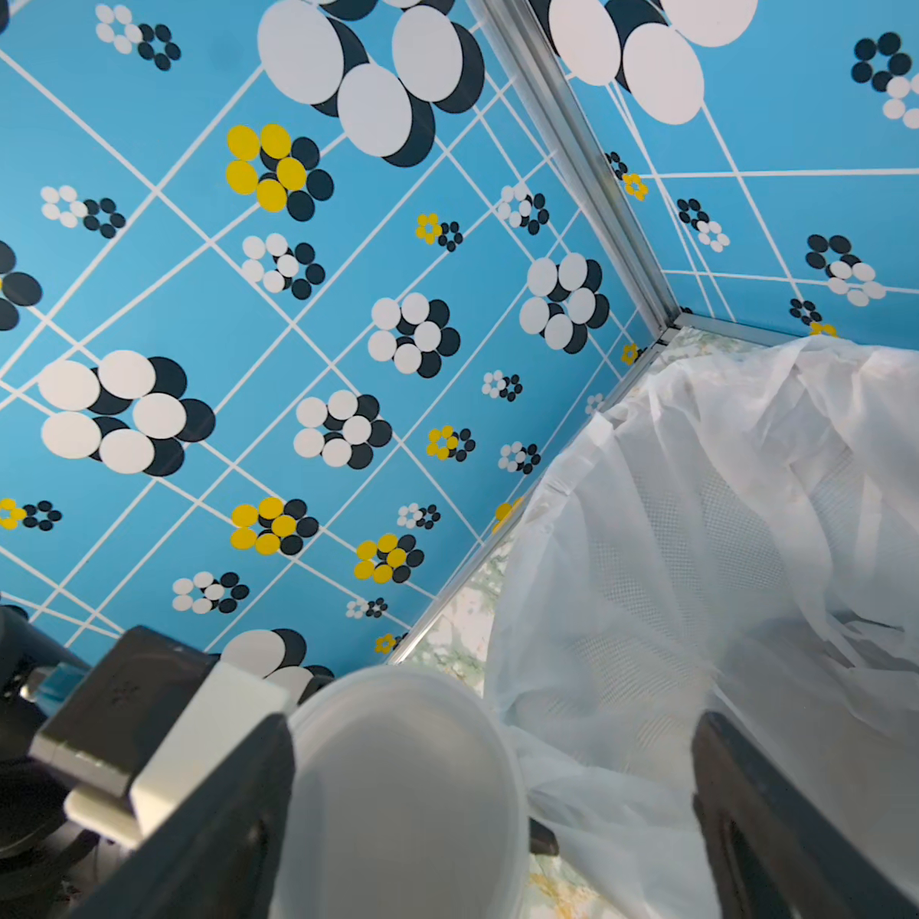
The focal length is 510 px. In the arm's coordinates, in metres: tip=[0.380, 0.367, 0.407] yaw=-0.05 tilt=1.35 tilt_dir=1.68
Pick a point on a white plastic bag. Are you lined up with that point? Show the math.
White plastic bag: at (825, 544)
Going straight down, the gripper lands at: (497, 751)
Error right in the picture ~ 0.088 m
Error up in the picture ~ 0.172 m
Picture right, in the arm's axes = (cos(yaw), sin(yaw)) = (cos(-0.05), sin(-0.05)) = (0.999, -0.050)
Picture up, in the arm's axes = (-sin(yaw), cos(yaw)) = (0.050, 0.999)
Move = error right * picture right + error up * picture up = 0.088 * (0.999, -0.050) + 0.172 * (0.050, 0.999) = (0.097, 0.167) m
New position = tip + move = (0.380, 0.367) + (0.097, 0.167) = (0.477, 0.534) m
Length of the move = sqrt(0.097**2 + 0.167**2) = 0.193 m
Lined up (within 0.02 m)? 0.193 >= 0.02, so no
